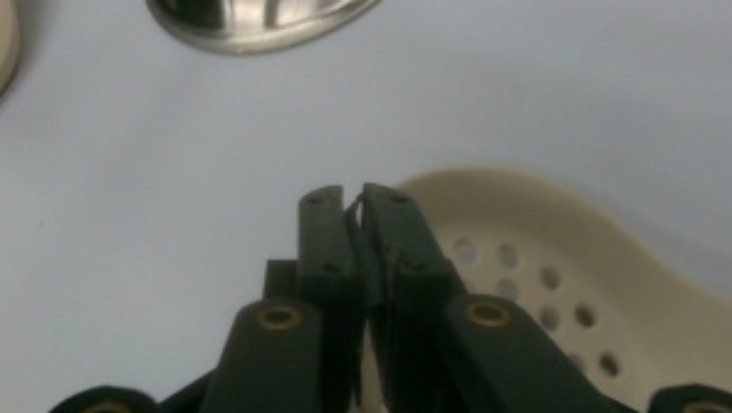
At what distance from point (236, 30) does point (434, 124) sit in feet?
0.33

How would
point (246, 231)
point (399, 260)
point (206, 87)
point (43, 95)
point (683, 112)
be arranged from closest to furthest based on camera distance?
point (399, 260) < point (683, 112) < point (246, 231) < point (206, 87) < point (43, 95)

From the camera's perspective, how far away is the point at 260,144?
210 mm

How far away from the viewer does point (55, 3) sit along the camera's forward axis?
273mm

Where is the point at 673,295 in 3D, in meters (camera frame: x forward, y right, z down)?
(0.153, 0.081, 0.024)

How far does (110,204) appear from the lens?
8.59 inches

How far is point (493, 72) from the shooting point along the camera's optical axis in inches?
7.74

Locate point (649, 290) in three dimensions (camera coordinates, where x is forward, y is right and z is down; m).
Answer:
(0.155, 0.076, 0.023)

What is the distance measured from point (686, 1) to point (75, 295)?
24.8cm

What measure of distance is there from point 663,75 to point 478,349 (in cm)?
15.3

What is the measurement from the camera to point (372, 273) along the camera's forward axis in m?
0.09

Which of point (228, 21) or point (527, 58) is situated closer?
point (527, 58)

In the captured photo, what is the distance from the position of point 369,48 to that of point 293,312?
16.0 centimetres

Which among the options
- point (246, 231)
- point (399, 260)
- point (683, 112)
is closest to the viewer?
point (399, 260)

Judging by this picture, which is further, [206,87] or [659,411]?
[206,87]

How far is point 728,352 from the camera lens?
0.14 meters

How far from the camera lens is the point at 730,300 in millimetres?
149

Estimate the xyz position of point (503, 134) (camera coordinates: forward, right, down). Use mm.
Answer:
(188, 46, -24)

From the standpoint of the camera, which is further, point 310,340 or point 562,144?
point 562,144

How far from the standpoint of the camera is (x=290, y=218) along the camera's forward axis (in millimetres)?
196

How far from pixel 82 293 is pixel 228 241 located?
0.220 ft

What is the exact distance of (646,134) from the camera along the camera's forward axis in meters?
0.18

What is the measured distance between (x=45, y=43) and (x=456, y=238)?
238 mm
